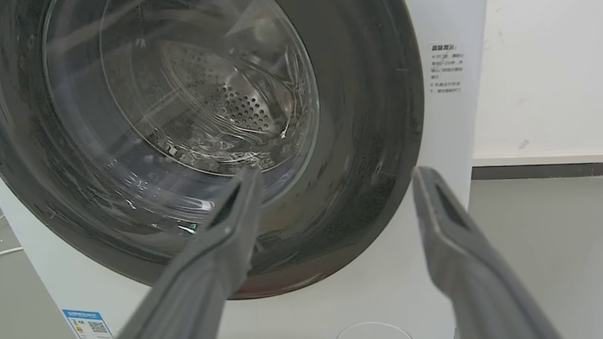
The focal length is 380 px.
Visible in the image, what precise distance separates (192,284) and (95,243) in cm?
49.0

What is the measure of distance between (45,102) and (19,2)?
0.108 metres

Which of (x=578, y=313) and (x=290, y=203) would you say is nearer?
(x=290, y=203)

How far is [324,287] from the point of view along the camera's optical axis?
0.531 m

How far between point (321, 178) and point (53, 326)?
2.479ft

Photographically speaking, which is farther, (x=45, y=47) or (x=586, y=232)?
(x=586, y=232)

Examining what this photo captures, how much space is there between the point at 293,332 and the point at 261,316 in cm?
5.7

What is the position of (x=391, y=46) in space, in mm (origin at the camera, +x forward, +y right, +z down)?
(302, 72, -100)

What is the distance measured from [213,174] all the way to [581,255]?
29.93 inches

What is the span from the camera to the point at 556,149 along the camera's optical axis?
947mm

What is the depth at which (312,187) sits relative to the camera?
42.0 cm

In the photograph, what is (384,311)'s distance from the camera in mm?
538

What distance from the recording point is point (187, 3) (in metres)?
0.407

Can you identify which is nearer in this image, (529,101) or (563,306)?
(563,306)

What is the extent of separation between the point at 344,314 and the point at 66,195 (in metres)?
0.397

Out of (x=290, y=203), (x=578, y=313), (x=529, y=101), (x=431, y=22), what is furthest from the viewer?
(x=529, y=101)

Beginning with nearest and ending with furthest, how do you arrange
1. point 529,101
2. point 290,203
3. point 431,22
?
point 431,22 < point 290,203 < point 529,101

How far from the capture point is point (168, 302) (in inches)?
3.01

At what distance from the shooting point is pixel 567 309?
2.146 feet

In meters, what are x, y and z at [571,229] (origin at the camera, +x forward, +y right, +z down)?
(0.823, 0.612, 0.137)

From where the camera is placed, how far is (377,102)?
1.099ft

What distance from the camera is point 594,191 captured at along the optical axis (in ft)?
3.016

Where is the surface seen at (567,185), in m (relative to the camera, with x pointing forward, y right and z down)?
(0.967, 0.710, 0.042)
